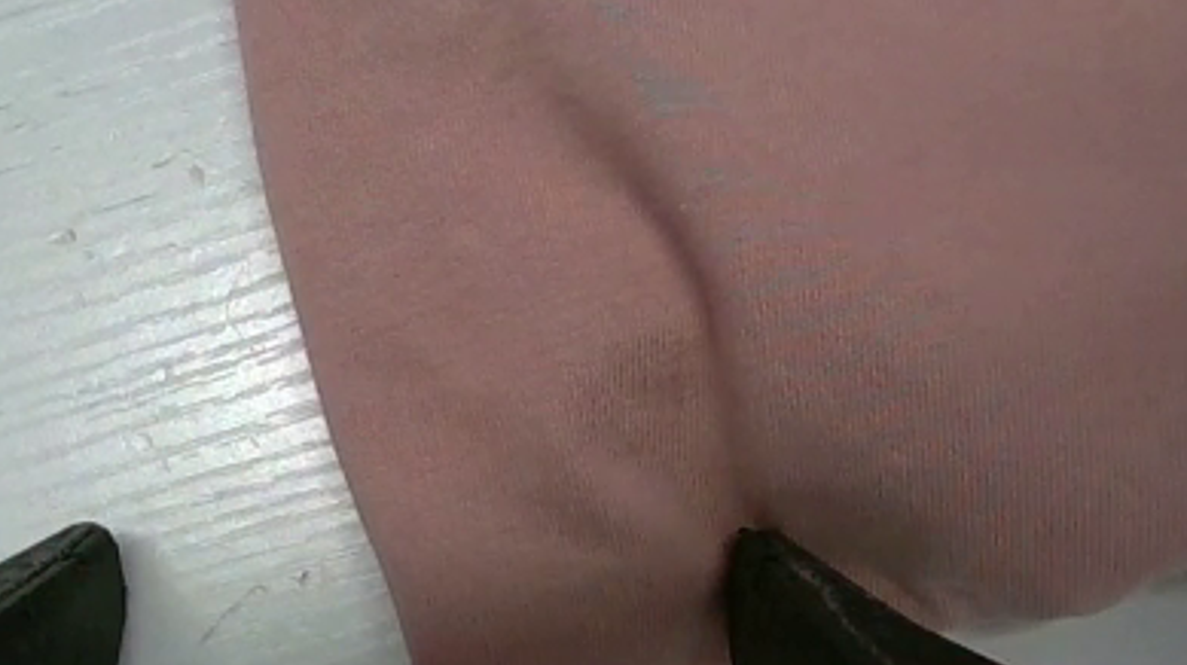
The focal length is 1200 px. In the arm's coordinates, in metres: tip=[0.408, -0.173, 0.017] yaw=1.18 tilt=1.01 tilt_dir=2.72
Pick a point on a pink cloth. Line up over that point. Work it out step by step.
Pink cloth: pixel (874, 120)
Going straight down, the gripper lands at: (419, 557)
Gap right in the picture ~ 0.058 m
Gap up in the picture ~ 0.054 m
Picture right, in the arm's axes = (cos(yaw), sin(yaw)) = (cos(1.18), sin(1.18)) = (0.381, 0.925)
Picture up, in the arm's axes = (-sin(yaw), cos(yaw)) = (-0.925, 0.381)
Move = gap right * picture right + gap up * picture up = 0.058 * (0.381, 0.925) + 0.054 * (-0.925, 0.381) = (-0.028, 0.074) m
Target = tip + move = (0.408, -0.173) + (-0.028, 0.074) = (0.380, -0.099) m
Distance to move = sqrt((-0.028)**2 + 0.074**2) = 0.079 m
Lined up before the move (within 0.02 m)? 0.079 >= 0.02, so no
